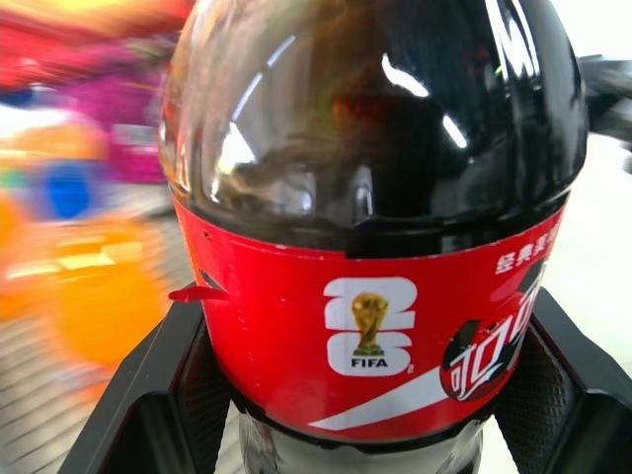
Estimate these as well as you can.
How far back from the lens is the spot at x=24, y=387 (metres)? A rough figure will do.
0.25 metres
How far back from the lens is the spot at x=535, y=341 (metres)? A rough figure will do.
0.06 metres
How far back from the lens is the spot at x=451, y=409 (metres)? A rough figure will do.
0.06 metres
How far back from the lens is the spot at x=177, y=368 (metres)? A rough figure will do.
0.06 metres
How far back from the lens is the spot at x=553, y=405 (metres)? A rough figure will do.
0.06 metres
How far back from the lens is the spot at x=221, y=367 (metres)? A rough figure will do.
0.07 metres
